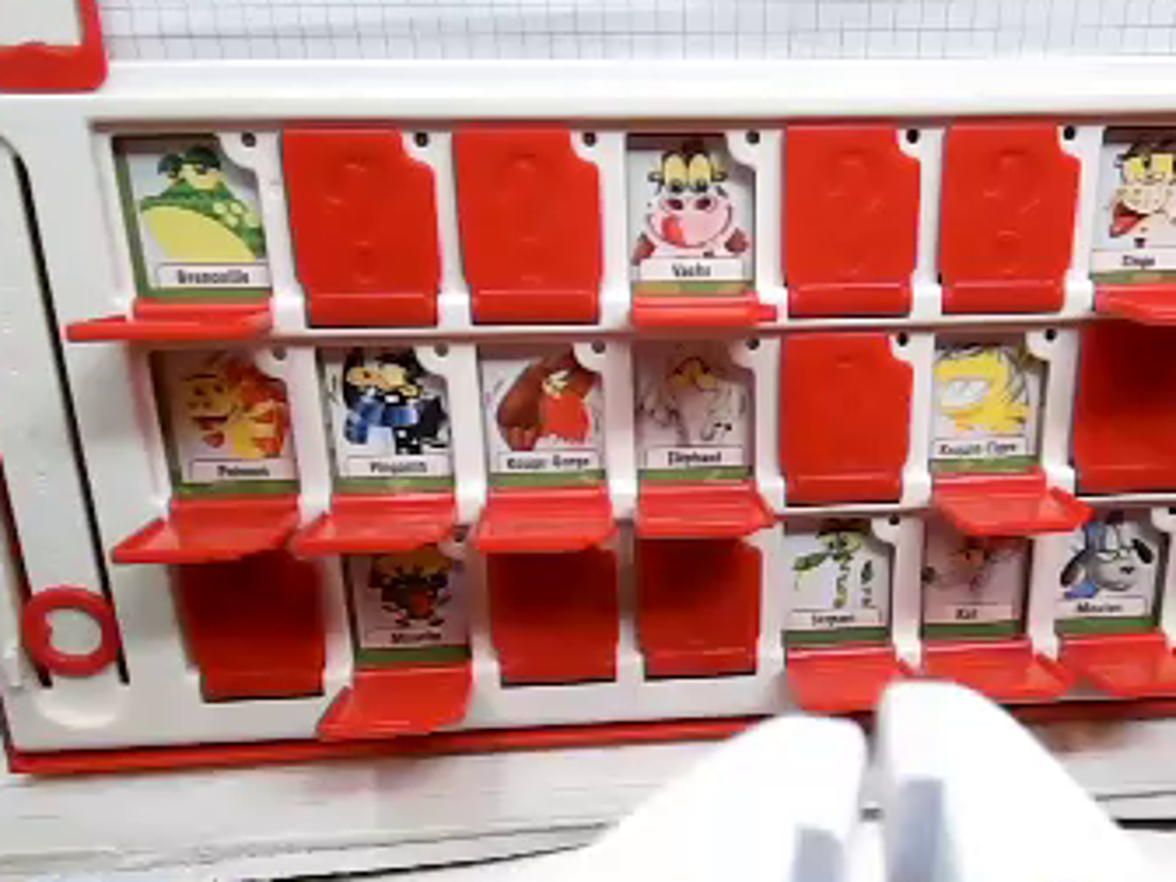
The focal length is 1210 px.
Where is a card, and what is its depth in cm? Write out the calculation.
Location: (190, 201)
Edges: (126, 226), (261, 209)
Size in pixels = sqrt((261 - 126)^2 + (226 - 209)^2) = 136 px
Actual size ≈ 2.5 cm
Depth = focal length * actual size / size in pixels = 1210 * 2.5 / 136 = 22.2 cm
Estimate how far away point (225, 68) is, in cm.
22.0
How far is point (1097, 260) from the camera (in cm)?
25.3
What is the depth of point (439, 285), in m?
0.236
